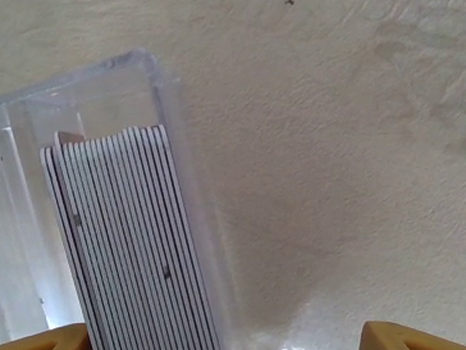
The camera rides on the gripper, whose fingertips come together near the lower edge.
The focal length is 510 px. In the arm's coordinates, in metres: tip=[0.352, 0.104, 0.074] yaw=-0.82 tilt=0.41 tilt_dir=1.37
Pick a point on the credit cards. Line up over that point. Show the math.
Credit cards: at (155, 282)
Going straight down, the gripper lands at: (231, 345)
Gap right in the picture: about -0.008 m
Gap up in the picture: about 0.018 m
Picture right, in the arm's axes = (cos(yaw), sin(yaw)) = (cos(-0.82), sin(-0.82)) = (0.682, -0.731)
Picture up, in the arm's axes = (-sin(yaw), cos(yaw)) = (0.731, 0.682)
Move = gap right * picture right + gap up * picture up = -0.008 * (0.682, -0.731) + 0.018 * (0.731, 0.682) = (0.008, 0.018) m
Goal = tip + move = (0.352, 0.104) + (0.008, 0.018) = (0.360, 0.122) m
Length of the move = sqrt(0.008^2 + 0.018^2) = 0.01970 m
Already lined up (within 0.02 m)? 0.01970 < 0.02, so yes
